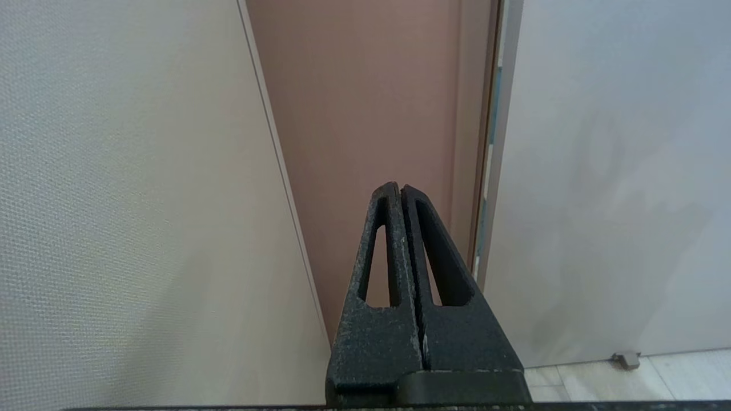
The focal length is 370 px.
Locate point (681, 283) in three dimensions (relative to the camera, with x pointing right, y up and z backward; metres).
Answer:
(0.555, -0.132, -0.647)

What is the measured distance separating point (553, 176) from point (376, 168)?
253mm

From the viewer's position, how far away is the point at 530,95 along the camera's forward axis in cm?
44.7

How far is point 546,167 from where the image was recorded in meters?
0.505

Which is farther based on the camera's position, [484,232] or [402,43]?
[484,232]

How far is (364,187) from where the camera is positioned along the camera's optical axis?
23.27 inches

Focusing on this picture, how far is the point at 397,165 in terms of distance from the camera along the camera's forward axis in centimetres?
56.7

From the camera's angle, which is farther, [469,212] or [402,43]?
[469,212]

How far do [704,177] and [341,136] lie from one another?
516 millimetres

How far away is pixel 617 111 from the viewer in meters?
0.458

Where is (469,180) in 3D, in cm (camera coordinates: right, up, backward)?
(15.6, 4.5, -56.9)

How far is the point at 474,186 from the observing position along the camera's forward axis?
572 millimetres

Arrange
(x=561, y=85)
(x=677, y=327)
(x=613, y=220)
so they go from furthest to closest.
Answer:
(x=677, y=327), (x=613, y=220), (x=561, y=85)

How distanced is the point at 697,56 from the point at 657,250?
314mm

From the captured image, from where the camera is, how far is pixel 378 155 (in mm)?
557

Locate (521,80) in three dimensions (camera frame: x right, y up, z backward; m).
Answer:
(0.182, 0.153, -0.437)

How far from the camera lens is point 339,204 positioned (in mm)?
608

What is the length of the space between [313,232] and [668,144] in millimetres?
529

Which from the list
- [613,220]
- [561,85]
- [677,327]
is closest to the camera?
[561,85]

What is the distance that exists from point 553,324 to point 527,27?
551mm

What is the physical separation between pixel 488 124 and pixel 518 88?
0.233 feet

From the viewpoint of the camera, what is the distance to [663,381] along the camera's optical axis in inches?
29.14
